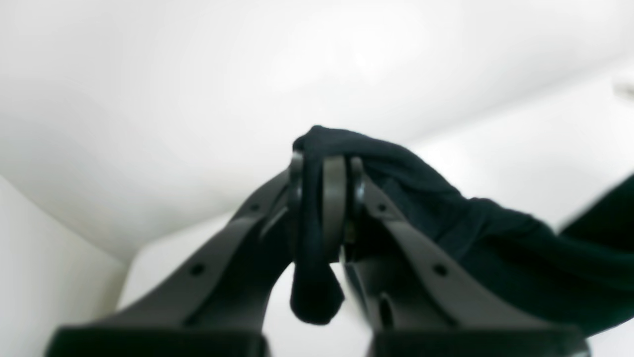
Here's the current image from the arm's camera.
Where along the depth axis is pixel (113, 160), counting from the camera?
approx. 21.1 inches

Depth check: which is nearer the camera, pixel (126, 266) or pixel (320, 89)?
pixel (320, 89)

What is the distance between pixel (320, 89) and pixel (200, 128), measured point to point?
approx. 9.7 inches

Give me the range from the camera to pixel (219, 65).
approx. 18.0 inches

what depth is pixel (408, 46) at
approx. 19.5 inches

